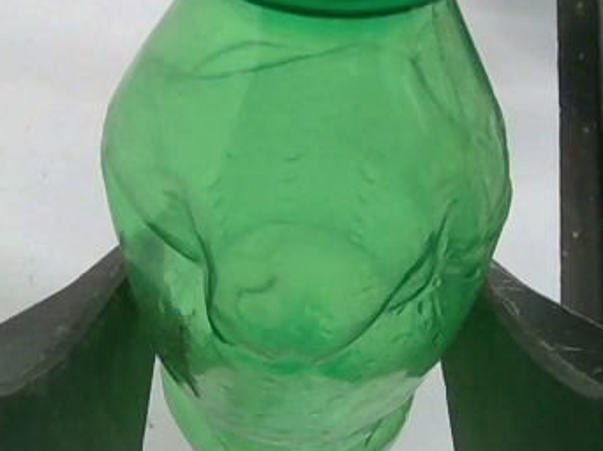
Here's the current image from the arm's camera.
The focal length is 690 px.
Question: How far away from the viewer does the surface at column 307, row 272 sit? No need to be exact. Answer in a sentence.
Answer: That's 3 inches.

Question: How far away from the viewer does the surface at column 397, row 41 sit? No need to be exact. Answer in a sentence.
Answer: That's 3 inches.

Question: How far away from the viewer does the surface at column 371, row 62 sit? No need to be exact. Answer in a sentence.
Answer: That's 3 inches.

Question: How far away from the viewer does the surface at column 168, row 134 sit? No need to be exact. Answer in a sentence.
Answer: That's 3 inches.

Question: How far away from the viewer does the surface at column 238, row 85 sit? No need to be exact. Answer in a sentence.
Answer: That's 3 inches.

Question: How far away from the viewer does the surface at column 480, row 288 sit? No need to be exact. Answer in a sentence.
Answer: That's 4 inches.

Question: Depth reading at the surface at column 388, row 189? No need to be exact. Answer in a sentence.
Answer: I'd say 3 inches.

